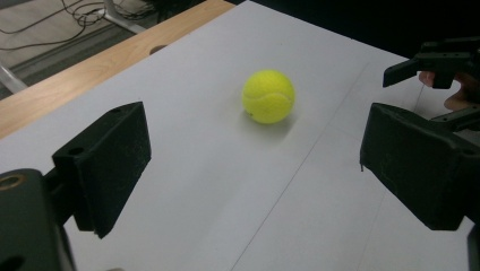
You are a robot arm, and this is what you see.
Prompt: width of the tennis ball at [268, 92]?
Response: about 6.2 centimetres

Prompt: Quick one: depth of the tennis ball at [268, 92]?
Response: about 28.2 centimetres

